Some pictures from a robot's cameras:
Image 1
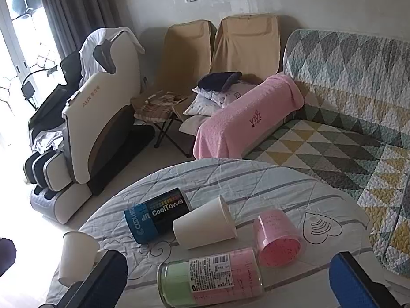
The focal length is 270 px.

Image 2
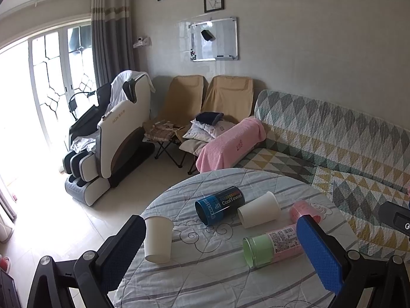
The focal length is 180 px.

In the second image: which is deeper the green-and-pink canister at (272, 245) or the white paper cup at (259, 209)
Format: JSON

{"estimate": "white paper cup"}

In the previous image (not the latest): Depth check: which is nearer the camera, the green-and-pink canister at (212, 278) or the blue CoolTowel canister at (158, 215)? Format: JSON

{"estimate": "green-and-pink canister"}

